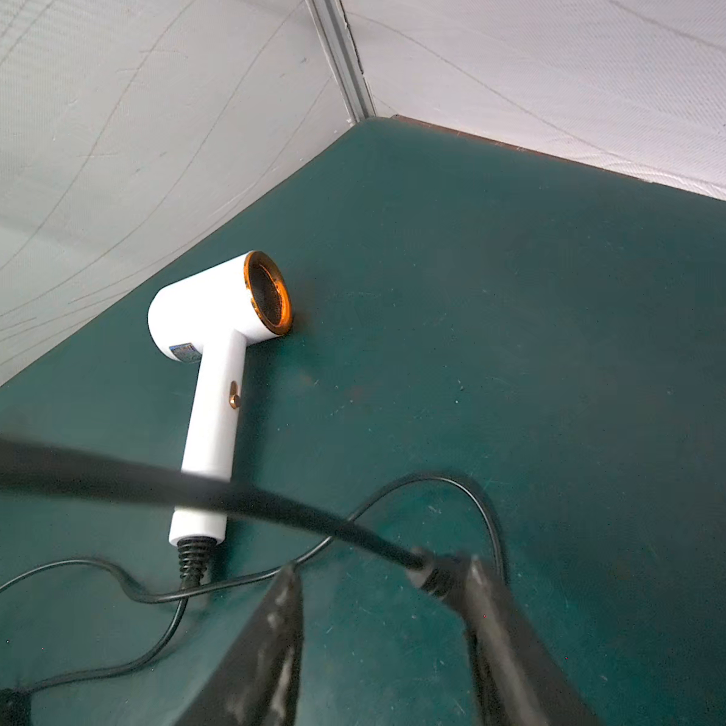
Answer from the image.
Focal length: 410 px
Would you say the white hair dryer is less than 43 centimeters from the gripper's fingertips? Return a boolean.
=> true
